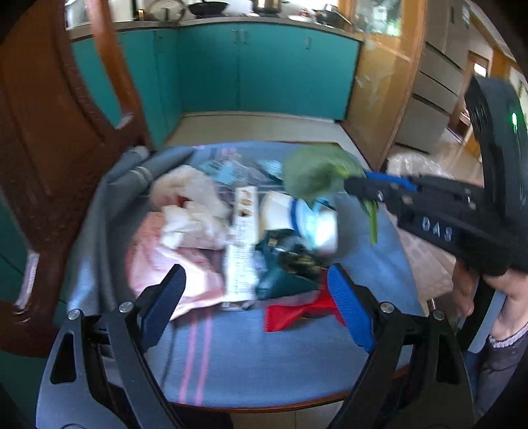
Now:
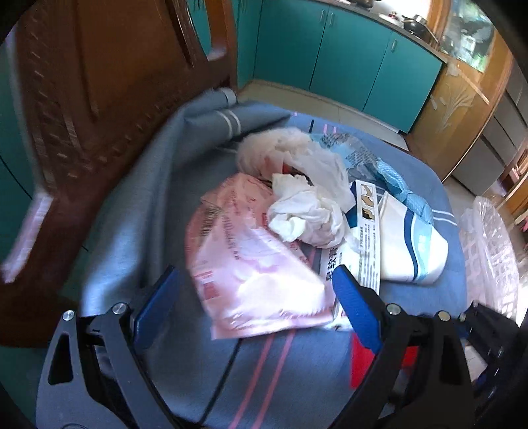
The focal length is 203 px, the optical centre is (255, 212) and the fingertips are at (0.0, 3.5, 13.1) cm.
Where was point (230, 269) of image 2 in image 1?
[152, 278]
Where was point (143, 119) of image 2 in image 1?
[80, 192]
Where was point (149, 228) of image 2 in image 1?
[98, 262]
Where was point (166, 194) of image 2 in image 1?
[105, 239]
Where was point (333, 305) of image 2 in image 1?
[221, 287]
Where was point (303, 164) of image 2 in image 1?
[188, 193]
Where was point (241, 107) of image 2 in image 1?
[152, 159]
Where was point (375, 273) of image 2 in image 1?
[251, 256]
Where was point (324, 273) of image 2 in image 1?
[224, 266]
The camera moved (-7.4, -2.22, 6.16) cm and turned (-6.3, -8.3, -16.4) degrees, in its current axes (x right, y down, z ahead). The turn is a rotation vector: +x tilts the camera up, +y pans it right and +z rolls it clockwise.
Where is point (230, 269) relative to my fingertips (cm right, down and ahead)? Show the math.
In image 1: (152, 278)
Lens distortion: too large to triangulate
Depth by eye ≈ 13.2 cm
Right of the camera ≈ -1.7 cm
Down from the camera ≈ 3.9 cm
From the fingertips = (right, down, depth) - fingertips = (-1.7, 3.9, 13.2) - (0.0, 3.5, 13.1) = (-1.7, 0.4, 0.1) cm
Would the fingertips close on that exact spot? yes
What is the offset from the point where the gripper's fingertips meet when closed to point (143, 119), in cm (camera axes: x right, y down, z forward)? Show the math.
In image 1: (80, 192)
Lens distortion: too large to triangulate
Depth by eye ≈ 13.3 cm
Right of the camera ≈ -9.1 cm
Down from the camera ≈ -7.5 cm
From the fingertips = (right, down, depth) - fingertips = (-9.1, -7.5, 13.3) - (0.0, 3.5, 13.1) = (-9.1, -11.0, 0.2) cm
Would the fingertips close on that exact spot? no
